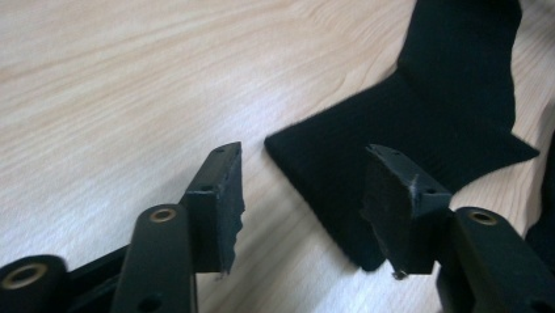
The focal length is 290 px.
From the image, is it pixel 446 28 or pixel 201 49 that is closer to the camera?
pixel 201 49

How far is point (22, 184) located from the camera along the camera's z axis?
10.8 cm

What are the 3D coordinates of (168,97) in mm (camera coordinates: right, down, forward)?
(-53, -29, 137)

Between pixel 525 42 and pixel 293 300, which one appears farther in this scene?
pixel 525 42

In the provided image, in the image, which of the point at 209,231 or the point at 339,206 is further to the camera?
the point at 339,206

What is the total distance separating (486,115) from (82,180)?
0.222 m

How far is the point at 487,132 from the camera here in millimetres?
168

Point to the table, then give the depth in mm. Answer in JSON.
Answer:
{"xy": [104, 92], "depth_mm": 131}

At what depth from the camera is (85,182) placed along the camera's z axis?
4.43 inches

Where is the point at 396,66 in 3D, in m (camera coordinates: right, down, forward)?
(0.077, -0.058, 0.182)

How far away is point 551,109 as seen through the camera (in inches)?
7.88

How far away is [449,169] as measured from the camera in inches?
5.91

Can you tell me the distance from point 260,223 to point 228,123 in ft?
0.165

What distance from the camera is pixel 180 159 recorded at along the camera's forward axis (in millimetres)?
125

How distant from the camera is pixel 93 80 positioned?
13.2 cm

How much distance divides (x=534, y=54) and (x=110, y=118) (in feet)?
0.998

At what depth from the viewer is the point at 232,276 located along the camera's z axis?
0.110 m

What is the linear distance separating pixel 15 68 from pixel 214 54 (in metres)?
0.090
